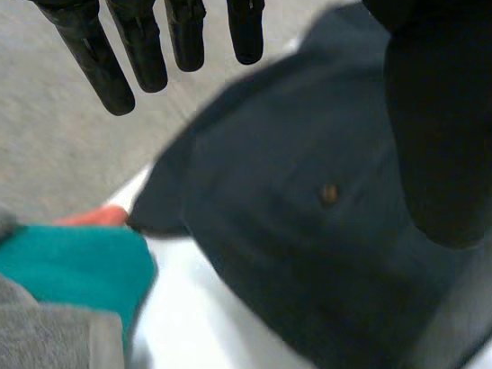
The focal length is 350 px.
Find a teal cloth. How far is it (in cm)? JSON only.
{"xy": [65, 267], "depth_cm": 27.5}
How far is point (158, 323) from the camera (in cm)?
27.4
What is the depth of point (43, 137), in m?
0.589
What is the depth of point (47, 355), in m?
0.192
